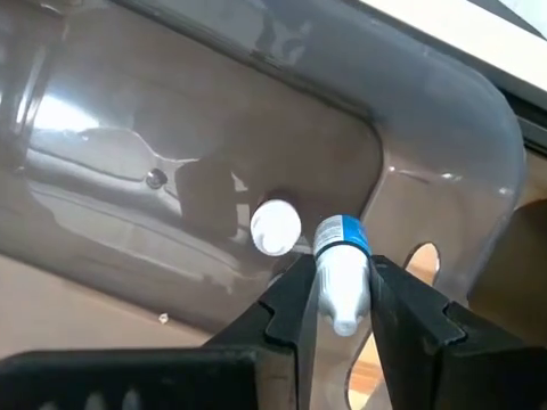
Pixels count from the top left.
The estimated depth of the tiny bottle seen at (341, 271) from the camera is 10cm.
distance from the tiny bottle seen at (341, 271) to point (106, 270) is roughly 12cm
The depth of point (432, 44) is 14cm.
The distance between the lens and point (141, 262) is 17cm.
Point (161, 371) is at a depth of 4cm.
From the viewpoint of this photo, point (401, 302) is 7cm away.
